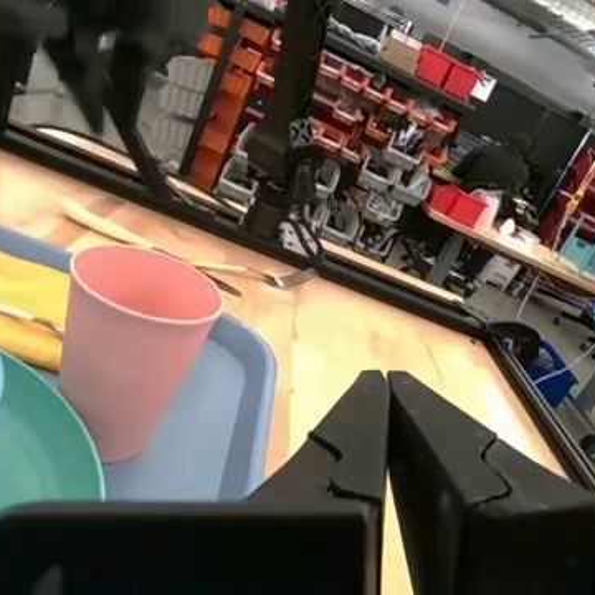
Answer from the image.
<question>Would the centre of the photo get closer to the cup if the cup were nudged slightly leftward?</question>
<answer>No.</answer>
<question>Is the right half of the image free of the cup?</question>
<answer>Yes.</answer>
